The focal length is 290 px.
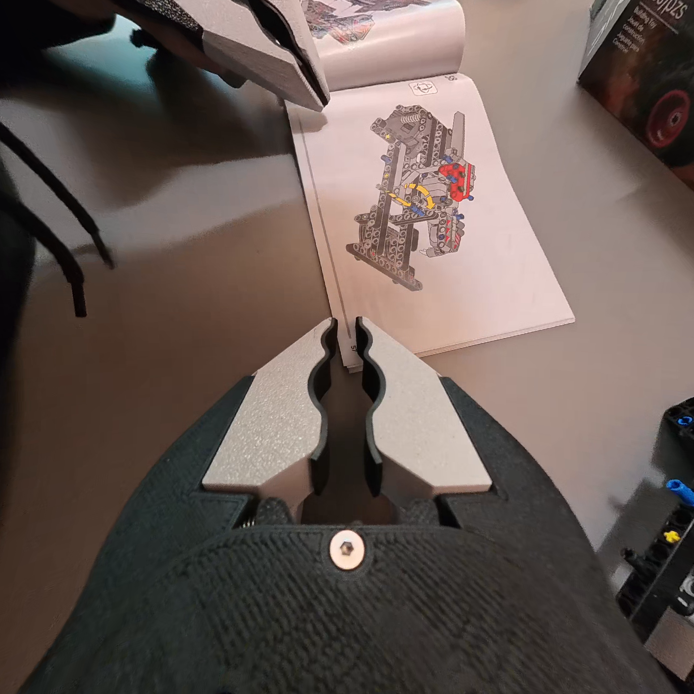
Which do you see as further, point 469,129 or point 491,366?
point 469,129

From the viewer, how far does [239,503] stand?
0.060m

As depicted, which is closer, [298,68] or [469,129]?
[298,68]

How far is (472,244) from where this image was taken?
0.562 feet

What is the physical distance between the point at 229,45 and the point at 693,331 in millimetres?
283

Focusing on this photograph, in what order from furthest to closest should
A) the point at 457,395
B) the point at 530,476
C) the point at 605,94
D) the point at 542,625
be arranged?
the point at 605,94, the point at 457,395, the point at 530,476, the point at 542,625

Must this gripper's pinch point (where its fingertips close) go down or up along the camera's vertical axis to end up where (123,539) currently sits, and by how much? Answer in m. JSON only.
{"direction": "down", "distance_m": 0.050}

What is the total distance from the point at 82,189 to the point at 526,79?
30.9cm

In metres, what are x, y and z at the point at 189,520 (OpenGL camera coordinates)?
(-0.031, -0.034, -0.057)

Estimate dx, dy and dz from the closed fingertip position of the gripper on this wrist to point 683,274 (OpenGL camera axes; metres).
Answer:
(0.193, 0.027, -0.015)

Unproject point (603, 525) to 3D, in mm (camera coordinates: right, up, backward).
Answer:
(116, -80, -132)

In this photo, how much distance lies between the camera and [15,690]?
11.3cm

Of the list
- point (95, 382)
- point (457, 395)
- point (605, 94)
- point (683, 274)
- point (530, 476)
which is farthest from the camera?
point (605, 94)

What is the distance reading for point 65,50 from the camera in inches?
8.39

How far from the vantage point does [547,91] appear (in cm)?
20.7

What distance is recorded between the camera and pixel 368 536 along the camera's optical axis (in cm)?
5.2

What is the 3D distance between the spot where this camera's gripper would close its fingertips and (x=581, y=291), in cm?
13.4

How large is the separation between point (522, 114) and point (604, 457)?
0.221 meters

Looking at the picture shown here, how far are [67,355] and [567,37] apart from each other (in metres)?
0.402

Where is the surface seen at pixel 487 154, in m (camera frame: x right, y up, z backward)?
(0.091, 0.125, -0.190)

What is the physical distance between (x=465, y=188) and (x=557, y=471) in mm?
166

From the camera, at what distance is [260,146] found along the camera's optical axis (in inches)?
7.50

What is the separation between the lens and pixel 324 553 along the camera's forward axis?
1.94 inches

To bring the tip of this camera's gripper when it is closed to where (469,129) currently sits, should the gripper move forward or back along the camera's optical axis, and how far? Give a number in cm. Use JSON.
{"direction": "forward", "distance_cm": 4.0}

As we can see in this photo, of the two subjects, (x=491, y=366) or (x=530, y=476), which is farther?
(x=491, y=366)

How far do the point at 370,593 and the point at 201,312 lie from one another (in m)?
0.151

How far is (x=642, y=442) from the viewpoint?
0.141 meters
